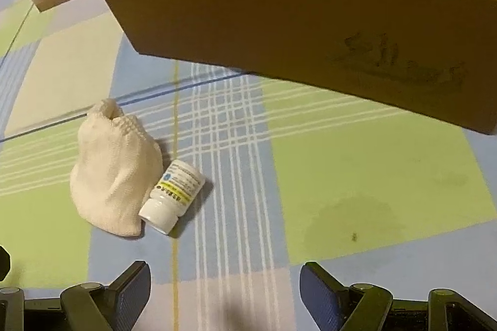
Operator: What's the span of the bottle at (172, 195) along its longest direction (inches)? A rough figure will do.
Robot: Maybe 2 inches.
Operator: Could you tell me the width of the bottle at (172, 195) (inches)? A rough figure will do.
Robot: It's about 1 inch across.
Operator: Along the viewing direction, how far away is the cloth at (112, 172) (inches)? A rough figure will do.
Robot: The depth is 10 inches.
